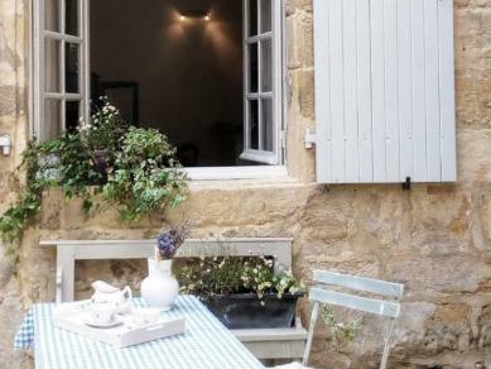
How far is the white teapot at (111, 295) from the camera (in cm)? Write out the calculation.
Endpoints: (92, 294), (132, 302)
Physical size ≈ 13.6 cm
Size in the image = √((132 - 92)² + (302 - 294)²) = 41 px
Focal length ≈ 900 px
Depth = focal length · physical size / size in the image = 900 · 13.6 / 41 = 298.5 cm
